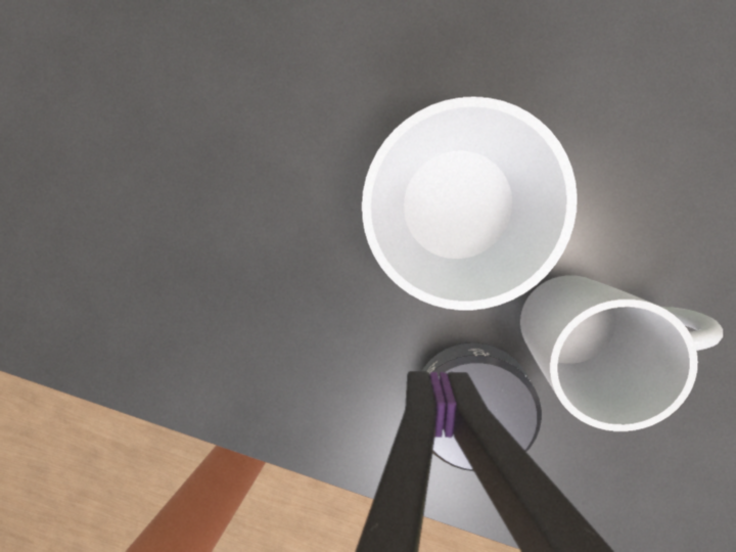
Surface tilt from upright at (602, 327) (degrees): 90
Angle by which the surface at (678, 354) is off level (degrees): 90
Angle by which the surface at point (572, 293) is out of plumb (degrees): 1
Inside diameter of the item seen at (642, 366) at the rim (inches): 2.5
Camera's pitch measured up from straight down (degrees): 12
